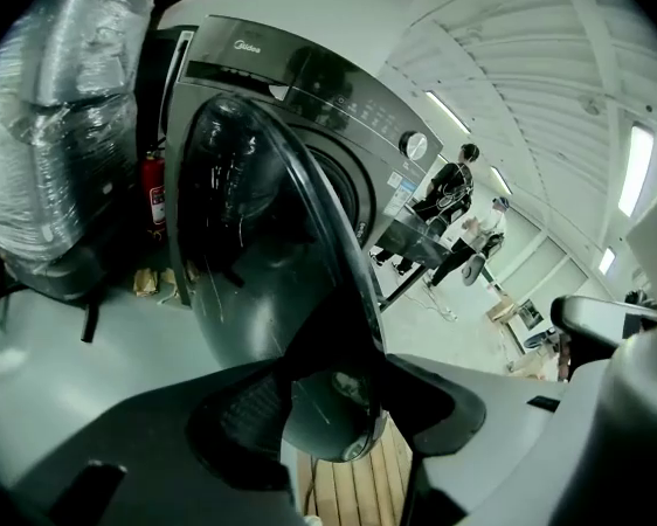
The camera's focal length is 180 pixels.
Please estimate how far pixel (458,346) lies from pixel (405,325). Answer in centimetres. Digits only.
93.6
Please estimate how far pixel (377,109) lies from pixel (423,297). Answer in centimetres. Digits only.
223.7
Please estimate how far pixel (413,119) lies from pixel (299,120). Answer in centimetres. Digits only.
24.2
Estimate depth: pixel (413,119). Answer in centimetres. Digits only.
30.3
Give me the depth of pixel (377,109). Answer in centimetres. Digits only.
27.8
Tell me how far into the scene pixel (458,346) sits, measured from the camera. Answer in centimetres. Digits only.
168.3
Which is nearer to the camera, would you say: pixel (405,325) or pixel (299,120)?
pixel (299,120)
